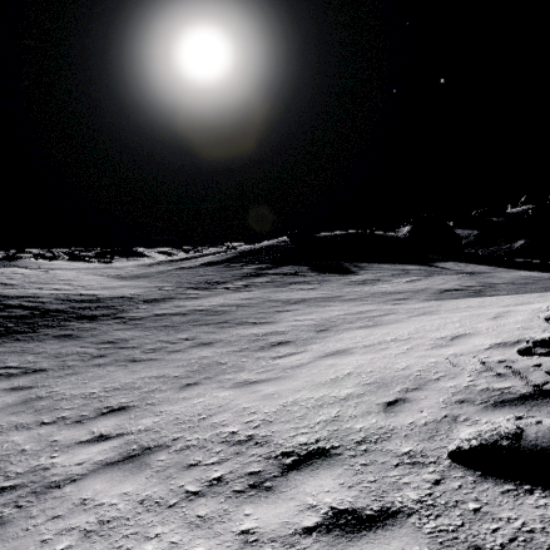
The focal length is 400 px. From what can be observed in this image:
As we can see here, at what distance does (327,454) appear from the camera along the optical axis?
12.6ft

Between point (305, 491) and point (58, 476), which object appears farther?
point (58, 476)

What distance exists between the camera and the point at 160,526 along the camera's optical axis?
3228mm

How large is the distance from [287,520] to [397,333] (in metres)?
5.77

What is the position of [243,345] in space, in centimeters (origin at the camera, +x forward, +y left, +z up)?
(994, 77, -174)

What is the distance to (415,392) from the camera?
15.7 ft

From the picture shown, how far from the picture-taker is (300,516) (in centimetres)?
298

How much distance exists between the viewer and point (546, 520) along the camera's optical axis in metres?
2.44

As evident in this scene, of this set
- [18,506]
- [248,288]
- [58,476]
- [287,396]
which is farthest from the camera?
[248,288]

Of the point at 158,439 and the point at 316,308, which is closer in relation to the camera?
the point at 158,439

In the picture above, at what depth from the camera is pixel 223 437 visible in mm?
4778

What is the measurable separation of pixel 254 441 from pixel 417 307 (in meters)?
8.80

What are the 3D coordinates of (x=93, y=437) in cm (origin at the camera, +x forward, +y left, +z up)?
(577, 258, -232)

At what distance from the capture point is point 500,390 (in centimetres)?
433

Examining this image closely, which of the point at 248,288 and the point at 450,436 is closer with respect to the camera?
the point at 450,436

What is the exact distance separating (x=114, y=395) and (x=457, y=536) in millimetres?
6456

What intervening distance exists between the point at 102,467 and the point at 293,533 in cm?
283

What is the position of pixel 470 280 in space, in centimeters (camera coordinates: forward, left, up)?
(1646, -804, -23)

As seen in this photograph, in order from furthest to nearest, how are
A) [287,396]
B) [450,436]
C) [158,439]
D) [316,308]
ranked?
[316,308]
[287,396]
[158,439]
[450,436]

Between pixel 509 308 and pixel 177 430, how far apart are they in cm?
715

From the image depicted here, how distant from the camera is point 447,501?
2799 millimetres

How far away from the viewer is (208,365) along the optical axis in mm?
8604

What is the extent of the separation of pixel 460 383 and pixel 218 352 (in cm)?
594
